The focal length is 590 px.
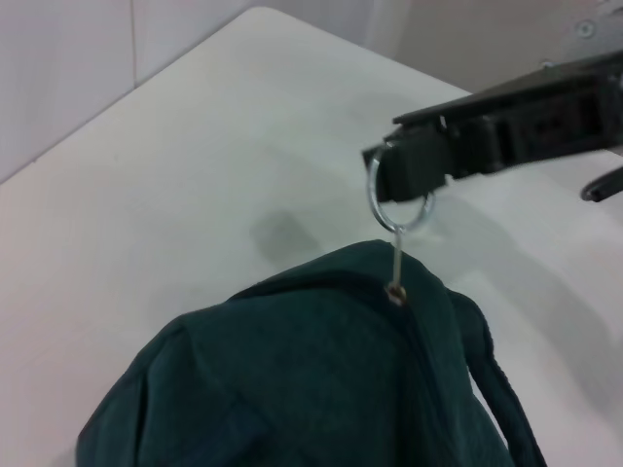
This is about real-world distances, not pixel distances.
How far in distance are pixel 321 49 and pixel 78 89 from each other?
30.0 centimetres

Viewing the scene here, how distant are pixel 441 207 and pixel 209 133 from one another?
0.232 m

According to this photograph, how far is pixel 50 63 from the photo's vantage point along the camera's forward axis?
46.7 cm

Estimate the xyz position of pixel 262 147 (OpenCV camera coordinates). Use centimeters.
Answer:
(-4.2, -8.6, 57.4)

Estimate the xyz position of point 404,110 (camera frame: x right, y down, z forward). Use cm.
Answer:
(10.8, -13.9, 65.2)

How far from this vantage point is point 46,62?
46.3cm

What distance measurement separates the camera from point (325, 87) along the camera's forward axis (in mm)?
655

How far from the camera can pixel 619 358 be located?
18.88 inches

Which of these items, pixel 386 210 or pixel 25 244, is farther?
pixel 386 210

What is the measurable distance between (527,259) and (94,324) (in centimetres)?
36.7

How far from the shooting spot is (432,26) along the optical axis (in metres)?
1.414

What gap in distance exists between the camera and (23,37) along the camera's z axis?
0.430m

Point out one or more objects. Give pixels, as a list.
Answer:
- bag (293, 390)

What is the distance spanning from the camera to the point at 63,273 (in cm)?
44.4

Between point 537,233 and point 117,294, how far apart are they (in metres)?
0.379

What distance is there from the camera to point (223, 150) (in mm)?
560

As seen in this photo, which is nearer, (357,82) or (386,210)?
(386,210)

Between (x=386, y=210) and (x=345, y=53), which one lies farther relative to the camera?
(x=345, y=53)
